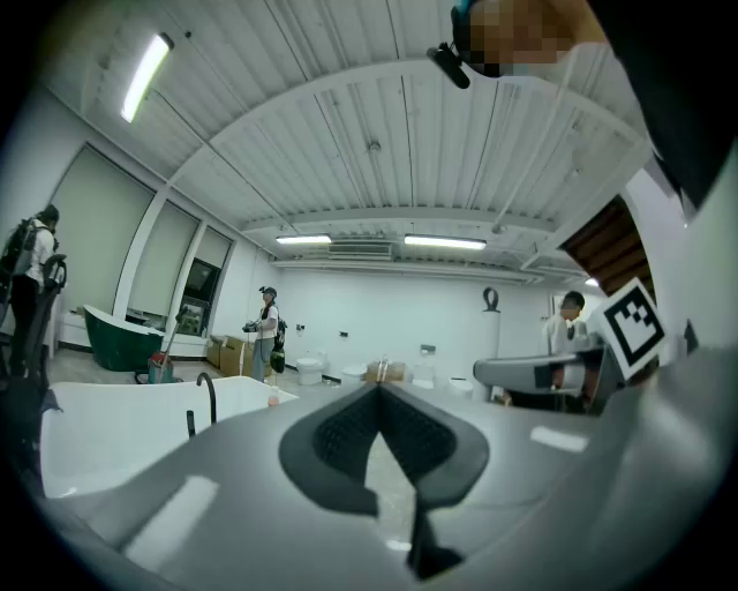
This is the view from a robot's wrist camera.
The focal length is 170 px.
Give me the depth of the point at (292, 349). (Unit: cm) 358.7 centimetres
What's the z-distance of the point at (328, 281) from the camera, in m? 3.841 metres
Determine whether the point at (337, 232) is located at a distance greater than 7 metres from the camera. no
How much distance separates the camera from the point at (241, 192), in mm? 1996 millimetres
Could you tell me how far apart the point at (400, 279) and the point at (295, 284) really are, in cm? 247.5 centimetres
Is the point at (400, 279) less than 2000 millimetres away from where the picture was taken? no
